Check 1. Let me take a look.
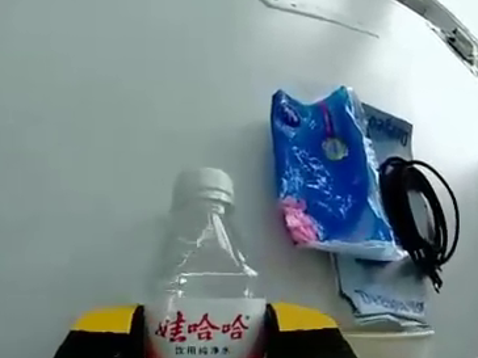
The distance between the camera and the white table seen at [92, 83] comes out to 20 cm.
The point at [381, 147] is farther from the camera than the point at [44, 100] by 7 cm.
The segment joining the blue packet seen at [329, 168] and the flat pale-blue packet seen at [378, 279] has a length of 9 cm.
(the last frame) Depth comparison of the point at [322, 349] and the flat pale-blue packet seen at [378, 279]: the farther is the flat pale-blue packet seen at [378, 279].
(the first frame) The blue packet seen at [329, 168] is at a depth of 19 cm.
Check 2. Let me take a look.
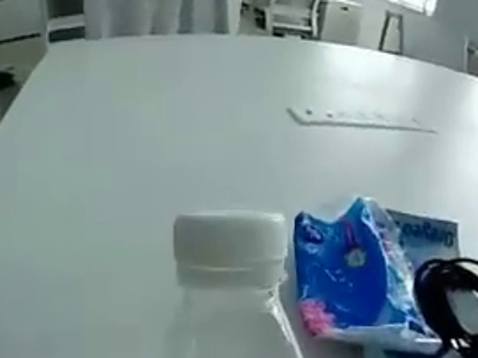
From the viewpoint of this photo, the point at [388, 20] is 305 cm away.
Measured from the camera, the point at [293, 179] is 41 cm away.
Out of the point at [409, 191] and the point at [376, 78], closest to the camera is the point at [409, 191].
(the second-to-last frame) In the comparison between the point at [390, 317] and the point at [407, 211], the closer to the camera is the point at [390, 317].
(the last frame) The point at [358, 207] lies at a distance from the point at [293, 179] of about 13 cm.
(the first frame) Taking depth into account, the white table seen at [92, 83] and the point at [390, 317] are 28 cm apart.
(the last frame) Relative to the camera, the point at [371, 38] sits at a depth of 358 cm.
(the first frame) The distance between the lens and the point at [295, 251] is 18 cm.
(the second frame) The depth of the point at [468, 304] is 27 cm.
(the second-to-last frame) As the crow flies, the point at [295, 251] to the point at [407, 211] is 10 cm.
